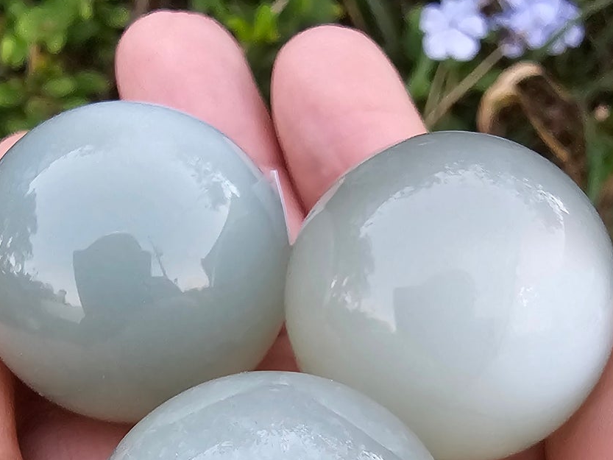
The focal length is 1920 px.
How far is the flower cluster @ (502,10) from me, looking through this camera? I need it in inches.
18.5 in
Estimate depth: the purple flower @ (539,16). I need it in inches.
18.4 in
